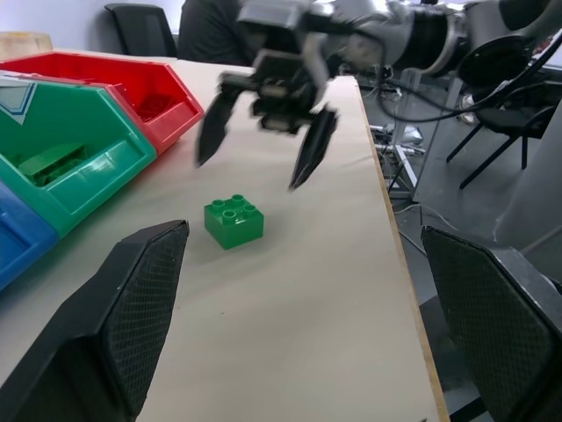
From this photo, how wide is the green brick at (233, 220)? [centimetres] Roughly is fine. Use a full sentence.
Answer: In reality, the green brick at (233, 220) is 4 cm wide.
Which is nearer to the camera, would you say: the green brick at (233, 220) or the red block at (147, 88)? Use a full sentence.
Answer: Between the green brick at (233, 220) and the red block at (147, 88), the one more in the foreground is the green brick.
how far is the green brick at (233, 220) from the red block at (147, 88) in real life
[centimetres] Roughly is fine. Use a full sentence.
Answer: The red block at (147, 88) and the green brick at (233, 220) sit about 26 cm from each other.
